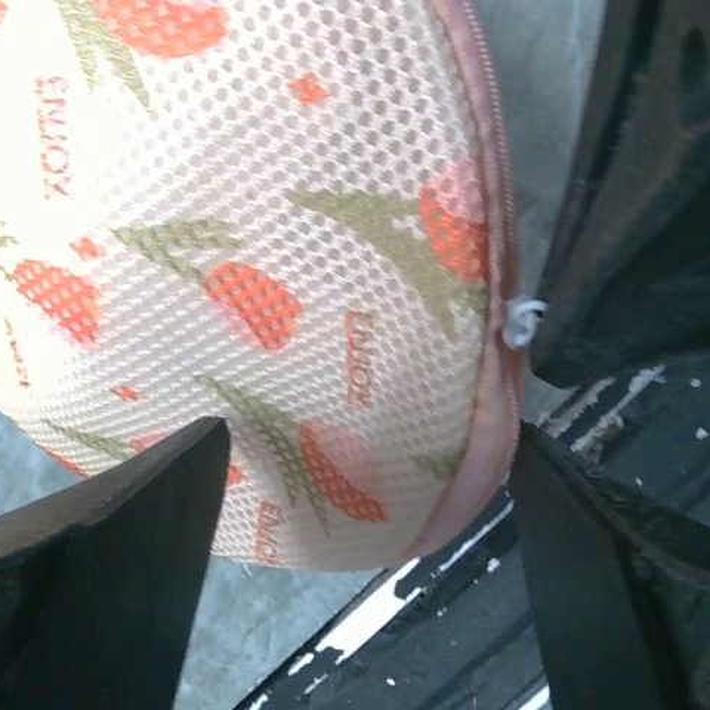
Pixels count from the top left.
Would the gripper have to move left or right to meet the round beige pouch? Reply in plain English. I'd say left.
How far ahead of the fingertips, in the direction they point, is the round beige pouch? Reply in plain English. Something like 2.3 cm.
